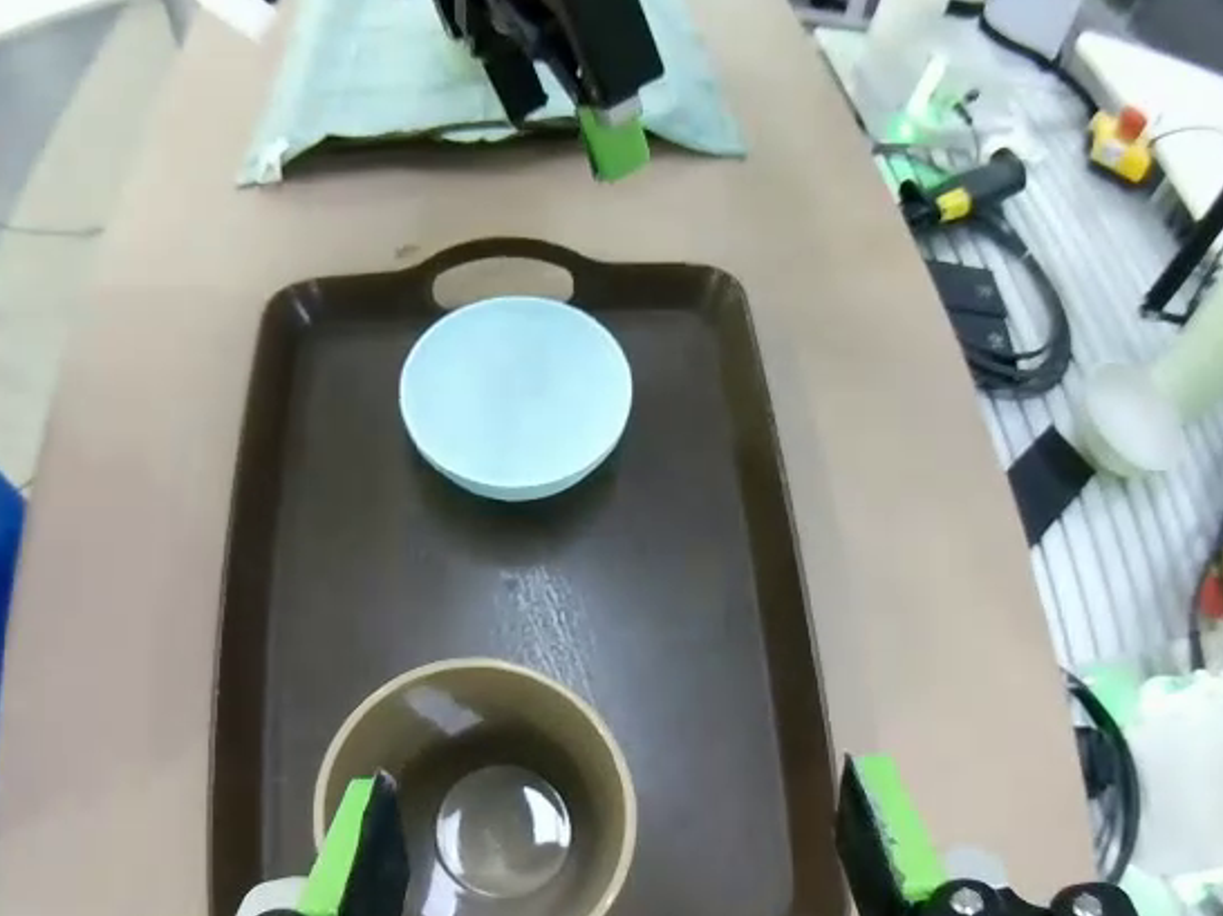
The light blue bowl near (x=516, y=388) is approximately 111mm in width.
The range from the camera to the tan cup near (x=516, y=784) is 356mm.
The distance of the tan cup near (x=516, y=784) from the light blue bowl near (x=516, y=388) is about 187mm.
